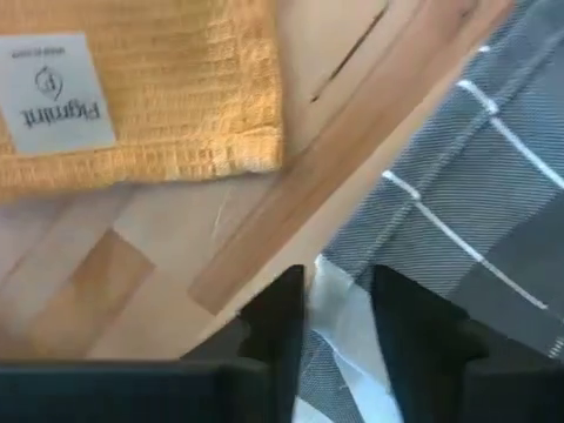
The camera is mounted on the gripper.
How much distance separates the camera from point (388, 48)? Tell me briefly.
In this image, the depth of point (388, 48) is roughly 10.8 cm.
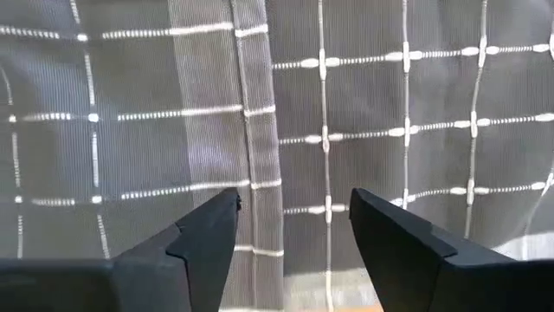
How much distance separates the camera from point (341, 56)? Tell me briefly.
In this image, the depth of point (341, 56) is roughly 13.1 cm.
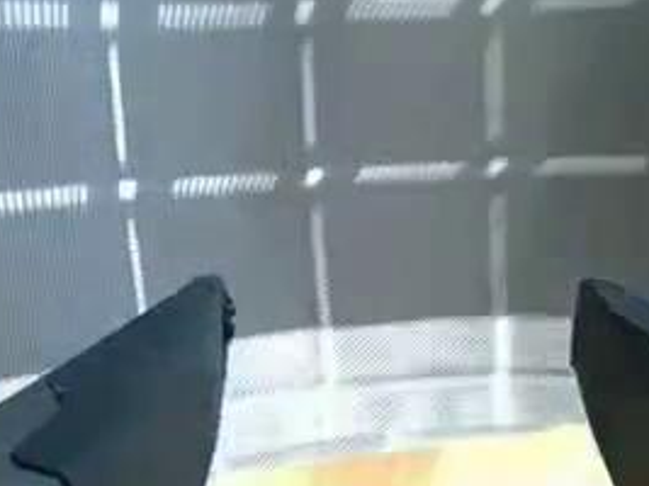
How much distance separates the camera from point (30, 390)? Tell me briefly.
In this image, the depth of point (30, 390) is roughly 7.4 cm.
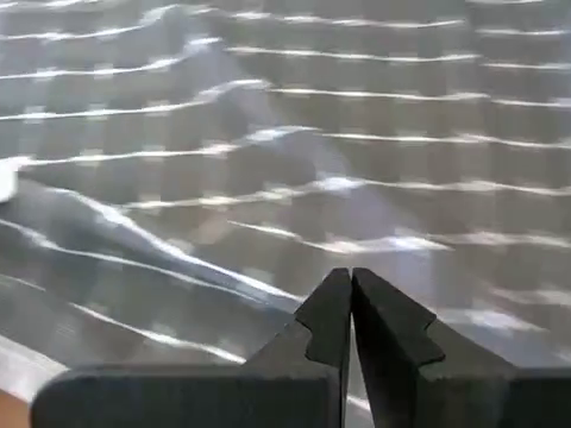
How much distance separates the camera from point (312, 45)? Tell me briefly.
In this image, the depth of point (312, 45) is roughly 24.1 cm.
